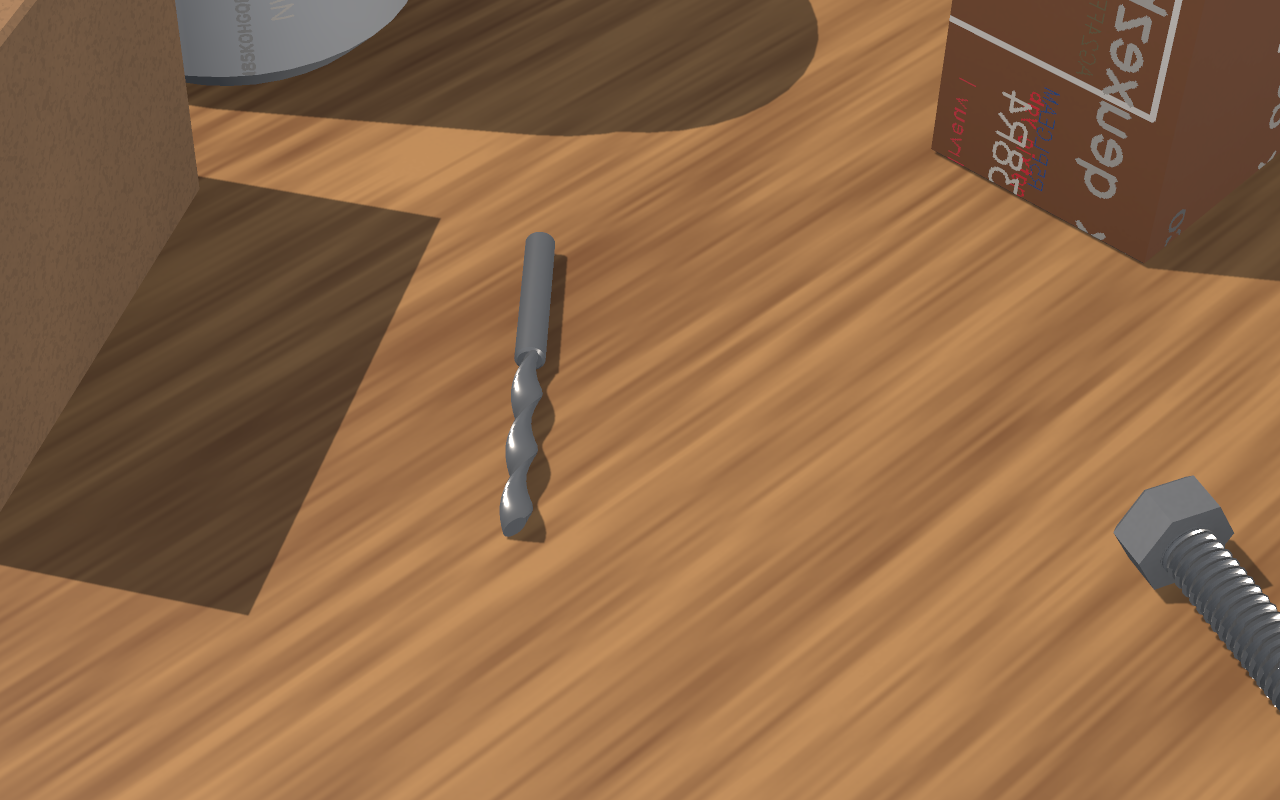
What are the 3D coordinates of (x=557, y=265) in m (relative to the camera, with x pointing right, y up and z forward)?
(-0.012, 0.020, 0.339)

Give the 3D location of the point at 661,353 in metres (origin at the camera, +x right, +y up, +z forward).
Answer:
(0.003, 0.007, 0.326)

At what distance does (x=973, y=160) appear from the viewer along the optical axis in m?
0.356

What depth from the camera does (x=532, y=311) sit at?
32.5 cm

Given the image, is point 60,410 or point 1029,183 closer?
point 60,410

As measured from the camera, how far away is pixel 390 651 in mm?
285

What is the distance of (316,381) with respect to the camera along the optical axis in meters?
0.320

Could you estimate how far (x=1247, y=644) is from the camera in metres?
0.279

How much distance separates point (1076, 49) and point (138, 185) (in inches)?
5.31

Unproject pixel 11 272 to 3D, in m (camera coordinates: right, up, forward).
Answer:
(-0.079, 0.016, 0.289)

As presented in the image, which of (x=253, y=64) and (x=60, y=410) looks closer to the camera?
(x=60, y=410)

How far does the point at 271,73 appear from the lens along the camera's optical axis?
1.192 feet

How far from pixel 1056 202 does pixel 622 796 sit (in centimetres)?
12.8

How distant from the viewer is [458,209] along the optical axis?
348 mm

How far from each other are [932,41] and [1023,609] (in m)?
0.126

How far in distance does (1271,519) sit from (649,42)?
135mm

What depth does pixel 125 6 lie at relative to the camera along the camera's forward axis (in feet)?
1.014

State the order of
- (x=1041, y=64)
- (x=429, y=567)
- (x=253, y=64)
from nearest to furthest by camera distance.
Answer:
(x=429, y=567) < (x=1041, y=64) < (x=253, y=64)

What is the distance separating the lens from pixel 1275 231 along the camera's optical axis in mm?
350

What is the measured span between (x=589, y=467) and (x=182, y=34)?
0.103 metres

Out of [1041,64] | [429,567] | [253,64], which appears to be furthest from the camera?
[253,64]

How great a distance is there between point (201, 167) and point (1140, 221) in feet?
0.466
